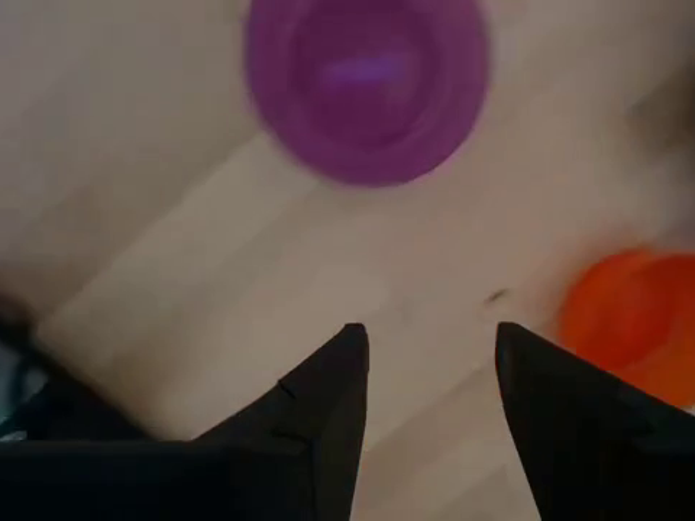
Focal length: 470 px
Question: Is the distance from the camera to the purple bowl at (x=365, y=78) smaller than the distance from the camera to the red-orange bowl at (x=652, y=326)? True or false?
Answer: true

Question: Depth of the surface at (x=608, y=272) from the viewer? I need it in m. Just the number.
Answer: 0.299

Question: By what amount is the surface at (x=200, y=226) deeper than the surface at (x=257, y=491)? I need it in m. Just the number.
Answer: 0.249

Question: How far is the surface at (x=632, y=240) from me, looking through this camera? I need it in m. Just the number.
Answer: 0.302

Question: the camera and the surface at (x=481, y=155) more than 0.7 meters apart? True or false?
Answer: false

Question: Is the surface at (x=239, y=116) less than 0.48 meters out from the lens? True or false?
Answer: true

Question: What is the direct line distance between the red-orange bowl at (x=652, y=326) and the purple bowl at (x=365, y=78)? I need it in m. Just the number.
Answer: 0.265

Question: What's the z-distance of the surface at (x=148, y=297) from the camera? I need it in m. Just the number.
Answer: 0.304

